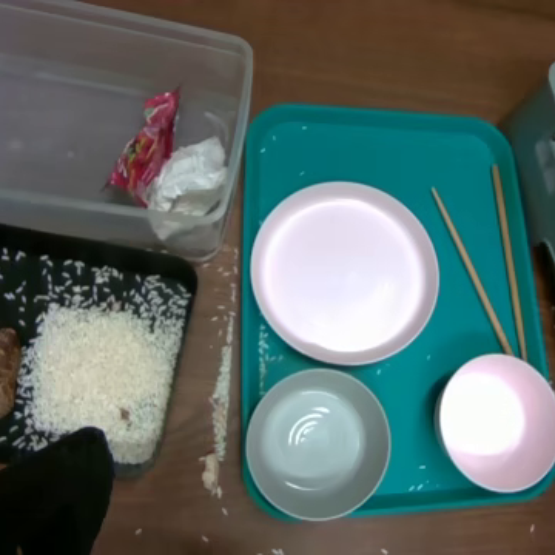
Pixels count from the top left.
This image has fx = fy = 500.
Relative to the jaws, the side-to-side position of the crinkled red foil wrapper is 19.0cm left.
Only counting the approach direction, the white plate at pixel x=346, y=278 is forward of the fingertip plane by 38.4cm.
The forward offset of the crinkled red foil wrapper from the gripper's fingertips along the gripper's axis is 39.2cm.
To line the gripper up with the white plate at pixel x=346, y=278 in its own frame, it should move 0.8cm left and 14.9cm down.
